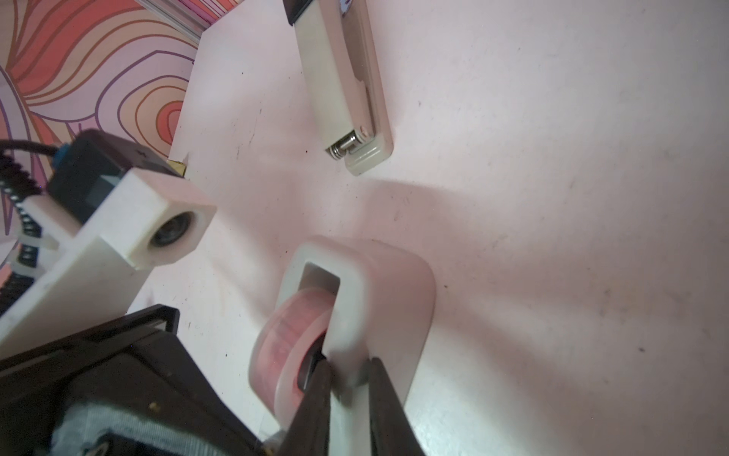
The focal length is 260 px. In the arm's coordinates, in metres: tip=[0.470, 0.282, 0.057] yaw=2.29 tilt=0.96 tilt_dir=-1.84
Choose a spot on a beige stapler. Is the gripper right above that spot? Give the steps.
Beige stapler: pixel (341, 87)
Where the gripper would land: (394, 362)
Offset right in the picture ~ -0.013 m
Offset up in the picture ~ 0.132 m
Picture right, in the arm's axes = (cos(yaw), sin(yaw)) = (cos(2.29), sin(2.29)) = (-0.659, 0.752)
Picture up, in the arm's axes = (-sin(yaw), cos(yaw)) = (-0.752, -0.659)
Move = offset right * picture right + offset up * picture up = -0.013 * (-0.659, 0.752) + 0.132 * (-0.752, -0.659) = (-0.091, -0.097) m
New position = tip + move = (0.470, 0.282) + (-0.091, -0.097) = (0.379, 0.185) m
Length of the move = sqrt((-0.091)**2 + (-0.097)**2) = 0.133 m
Lined up (within 0.02 m)? 0.133 >= 0.02, so no
